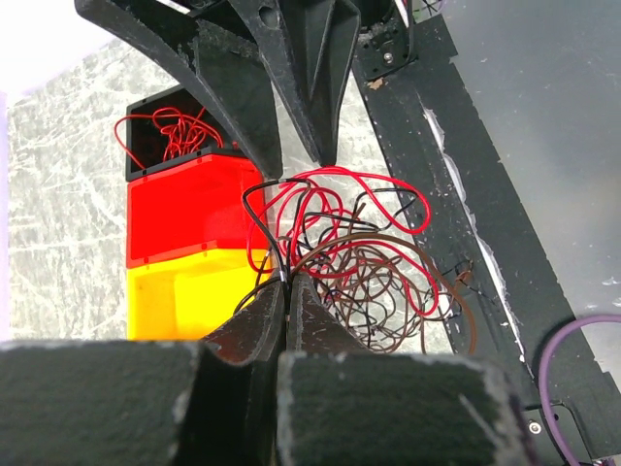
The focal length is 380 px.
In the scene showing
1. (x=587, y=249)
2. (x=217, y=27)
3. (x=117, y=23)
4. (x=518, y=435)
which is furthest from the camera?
(x=587, y=249)

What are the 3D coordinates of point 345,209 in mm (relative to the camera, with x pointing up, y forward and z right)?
(33, 479, 46)

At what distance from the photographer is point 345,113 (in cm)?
50.4

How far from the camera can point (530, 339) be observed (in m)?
0.37

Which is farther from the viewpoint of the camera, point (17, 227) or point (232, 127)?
point (17, 227)

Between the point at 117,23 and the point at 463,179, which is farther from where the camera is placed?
the point at 463,179

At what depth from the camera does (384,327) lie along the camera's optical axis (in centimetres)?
43.1

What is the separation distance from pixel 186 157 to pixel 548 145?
422 millimetres

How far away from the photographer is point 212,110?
0.20 m

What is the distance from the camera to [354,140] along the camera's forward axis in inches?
19.36

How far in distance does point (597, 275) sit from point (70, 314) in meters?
0.73

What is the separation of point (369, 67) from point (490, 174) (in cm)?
20.8

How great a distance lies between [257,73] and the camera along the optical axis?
21.4 centimetres

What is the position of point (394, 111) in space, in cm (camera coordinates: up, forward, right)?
(15.7, 47.8, 10.7)

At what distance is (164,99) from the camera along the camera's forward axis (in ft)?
1.75

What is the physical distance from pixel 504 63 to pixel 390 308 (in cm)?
31.3

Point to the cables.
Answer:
[354, 243]

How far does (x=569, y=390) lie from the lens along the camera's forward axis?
35.4 cm
